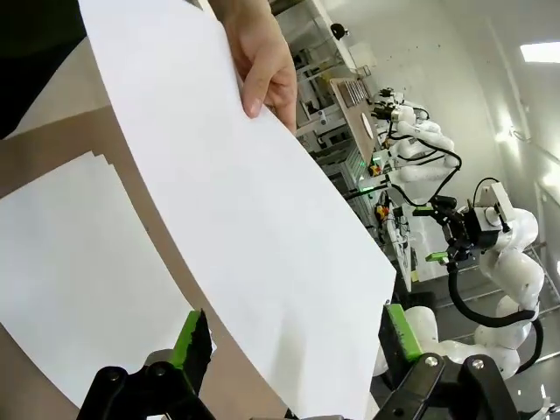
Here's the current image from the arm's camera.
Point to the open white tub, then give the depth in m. The camera can't see the open white tub from here.
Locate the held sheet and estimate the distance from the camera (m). (71,280), 0.3 m
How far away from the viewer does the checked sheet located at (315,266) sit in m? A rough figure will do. This image doesn't seem to have a checked sheet in it.
